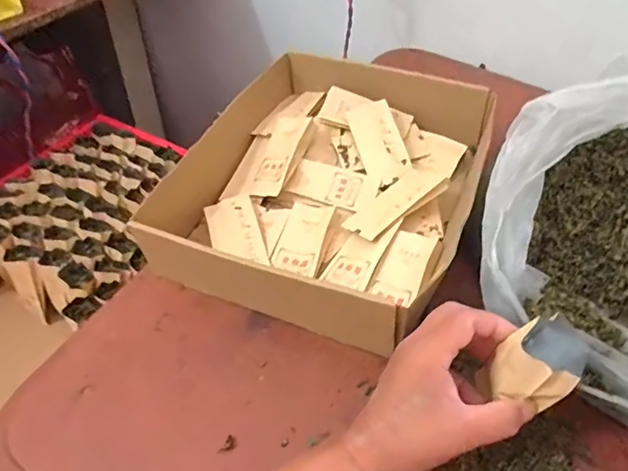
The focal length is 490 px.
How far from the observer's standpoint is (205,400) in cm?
43.3

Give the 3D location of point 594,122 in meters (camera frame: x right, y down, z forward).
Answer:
(0.217, -0.087, 0.370)

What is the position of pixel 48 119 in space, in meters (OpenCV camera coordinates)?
(-0.530, -0.232, 1.017)

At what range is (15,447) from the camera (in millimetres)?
431

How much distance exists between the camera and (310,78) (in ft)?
2.160

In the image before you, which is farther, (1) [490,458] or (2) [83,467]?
(2) [83,467]

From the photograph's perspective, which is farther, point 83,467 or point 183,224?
point 183,224

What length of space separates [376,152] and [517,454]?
0.338 metres

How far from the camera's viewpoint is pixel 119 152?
0.773 m

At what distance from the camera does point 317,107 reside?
2.047 feet

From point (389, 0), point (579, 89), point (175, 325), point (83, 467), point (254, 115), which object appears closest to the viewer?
point (579, 89)

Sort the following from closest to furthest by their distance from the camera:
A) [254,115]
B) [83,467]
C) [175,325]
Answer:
[83,467]
[175,325]
[254,115]

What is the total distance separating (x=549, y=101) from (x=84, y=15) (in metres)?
0.906

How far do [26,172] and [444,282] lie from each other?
0.647 m

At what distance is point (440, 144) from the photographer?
1.893 feet

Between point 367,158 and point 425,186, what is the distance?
90 millimetres

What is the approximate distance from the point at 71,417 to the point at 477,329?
35.3cm

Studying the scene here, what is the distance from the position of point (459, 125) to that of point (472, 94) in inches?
1.56

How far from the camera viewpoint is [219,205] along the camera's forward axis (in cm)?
55.0

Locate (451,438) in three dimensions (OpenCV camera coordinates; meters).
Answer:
(0.087, 0.128, 0.308)

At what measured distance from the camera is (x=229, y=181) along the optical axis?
0.583 metres

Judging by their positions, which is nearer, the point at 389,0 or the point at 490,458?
the point at 490,458

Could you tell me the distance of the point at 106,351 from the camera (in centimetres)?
48.0
